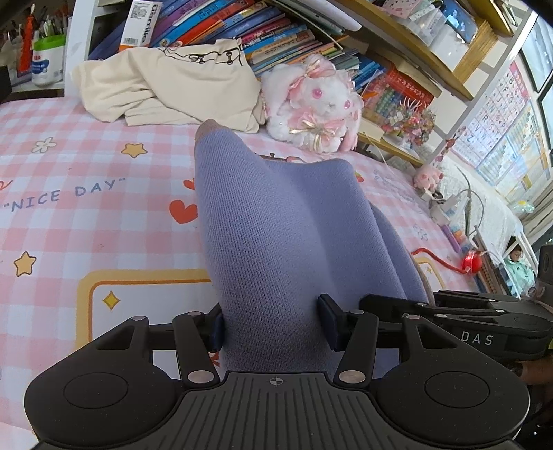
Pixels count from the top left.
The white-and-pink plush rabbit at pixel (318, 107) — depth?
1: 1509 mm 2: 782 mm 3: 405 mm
3: 405 mm

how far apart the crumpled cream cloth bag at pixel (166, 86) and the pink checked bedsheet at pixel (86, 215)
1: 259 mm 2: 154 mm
1: 259 mm

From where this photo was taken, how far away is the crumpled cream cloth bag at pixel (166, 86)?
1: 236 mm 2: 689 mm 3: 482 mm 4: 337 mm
4: 337 mm

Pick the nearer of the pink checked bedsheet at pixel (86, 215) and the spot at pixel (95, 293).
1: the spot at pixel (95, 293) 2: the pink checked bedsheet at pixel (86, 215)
1: the spot at pixel (95, 293)

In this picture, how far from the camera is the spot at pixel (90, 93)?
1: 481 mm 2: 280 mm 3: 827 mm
2: 280 mm

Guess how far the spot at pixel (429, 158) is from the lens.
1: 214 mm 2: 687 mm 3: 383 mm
2: 687 mm

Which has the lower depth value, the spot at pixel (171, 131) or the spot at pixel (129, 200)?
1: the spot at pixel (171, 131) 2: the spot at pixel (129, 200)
2: the spot at pixel (129, 200)

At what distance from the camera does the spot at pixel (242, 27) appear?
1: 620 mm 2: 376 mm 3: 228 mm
2: 376 mm

